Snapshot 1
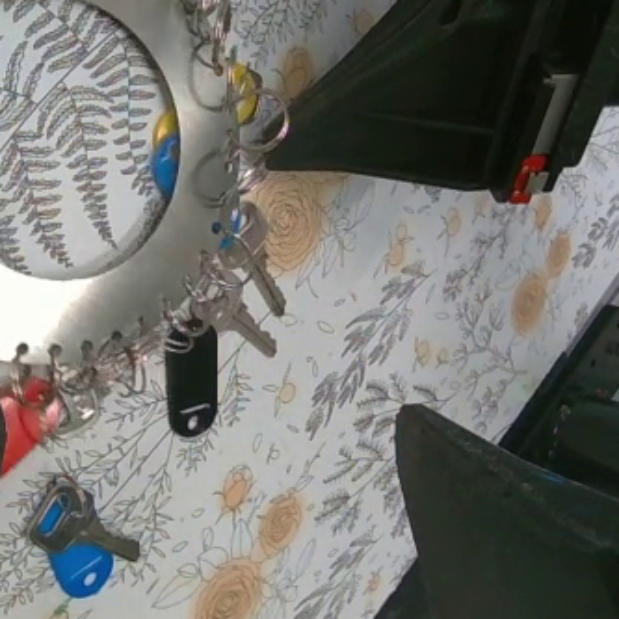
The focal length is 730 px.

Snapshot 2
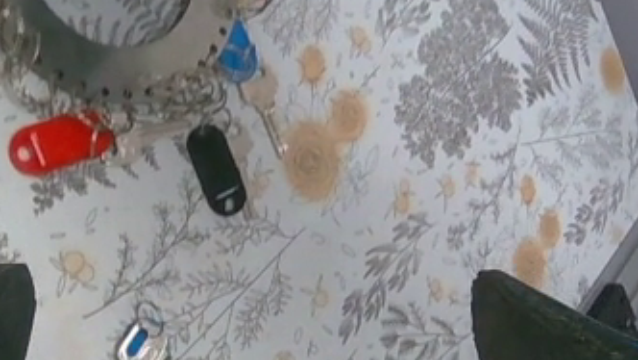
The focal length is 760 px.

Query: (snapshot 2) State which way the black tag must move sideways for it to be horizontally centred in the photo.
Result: Right.
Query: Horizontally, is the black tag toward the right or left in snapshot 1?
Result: Left.
